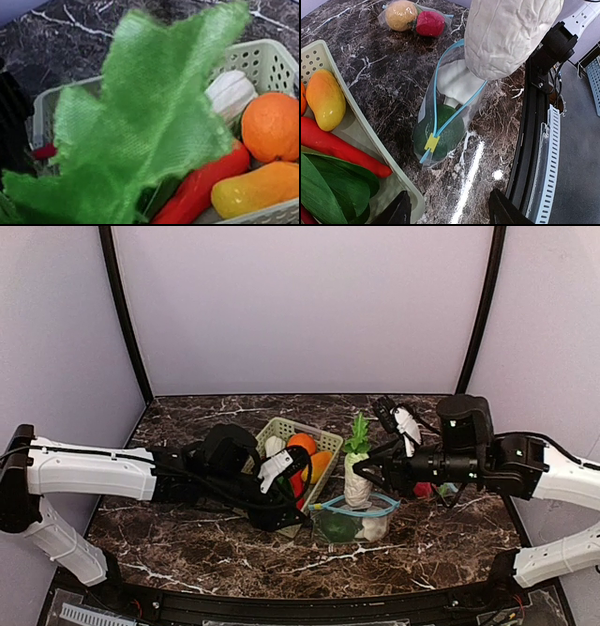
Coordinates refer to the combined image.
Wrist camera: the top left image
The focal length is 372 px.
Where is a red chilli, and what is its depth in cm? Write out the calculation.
Pixel: (194, 196)
Opposite edges: (181, 184), (205, 210)
Span in pixels = sqrt((205 - 181)^2 + (210 - 184)^2) = 35 px
Actual span: about 3.5 cm
Distance = focal length * actual span / span in pixels = 372 * 3.5 / 35 = 37.2 cm
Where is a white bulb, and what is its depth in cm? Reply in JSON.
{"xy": [230, 93], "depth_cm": 38.9}
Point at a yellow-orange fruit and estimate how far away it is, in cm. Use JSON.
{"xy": [264, 188], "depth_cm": 31.6}
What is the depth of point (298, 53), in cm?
49.6
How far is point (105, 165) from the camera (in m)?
0.066
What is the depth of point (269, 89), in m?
0.439
